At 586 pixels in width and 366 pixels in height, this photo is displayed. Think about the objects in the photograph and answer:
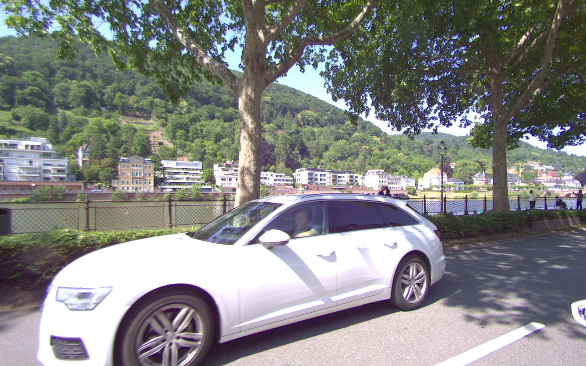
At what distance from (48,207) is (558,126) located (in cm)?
3986

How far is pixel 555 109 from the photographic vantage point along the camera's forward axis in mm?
26148

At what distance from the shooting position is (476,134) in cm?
2661

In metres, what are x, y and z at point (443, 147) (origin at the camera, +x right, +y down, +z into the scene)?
(7.56, -1.85, 15.31)

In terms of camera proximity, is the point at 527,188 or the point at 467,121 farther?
the point at 527,188

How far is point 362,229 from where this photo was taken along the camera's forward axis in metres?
3.53

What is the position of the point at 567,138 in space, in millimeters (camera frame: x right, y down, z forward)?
(30503, -5087, 33656)

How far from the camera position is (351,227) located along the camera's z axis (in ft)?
12.3

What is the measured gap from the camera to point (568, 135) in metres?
34.0

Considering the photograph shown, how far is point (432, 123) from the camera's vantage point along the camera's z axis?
834 inches

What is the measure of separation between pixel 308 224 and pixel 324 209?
0.89 feet

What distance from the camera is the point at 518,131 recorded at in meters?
25.3

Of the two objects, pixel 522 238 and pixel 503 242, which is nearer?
pixel 503 242

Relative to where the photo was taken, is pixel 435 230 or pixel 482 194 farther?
pixel 482 194

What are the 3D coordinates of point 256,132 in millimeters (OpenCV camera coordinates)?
(-1061, -1374, 8209)

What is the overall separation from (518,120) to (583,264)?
2535 centimetres

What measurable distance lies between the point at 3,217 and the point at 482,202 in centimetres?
2450

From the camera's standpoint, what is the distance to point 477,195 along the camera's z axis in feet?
67.8

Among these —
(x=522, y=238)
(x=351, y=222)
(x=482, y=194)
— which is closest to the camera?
(x=351, y=222)

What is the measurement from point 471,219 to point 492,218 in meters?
1.05

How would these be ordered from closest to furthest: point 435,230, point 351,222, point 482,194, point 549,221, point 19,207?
1. point 351,222
2. point 435,230
3. point 19,207
4. point 549,221
5. point 482,194

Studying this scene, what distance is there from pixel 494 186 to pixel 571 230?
3784 millimetres

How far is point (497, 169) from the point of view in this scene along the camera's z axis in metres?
15.2
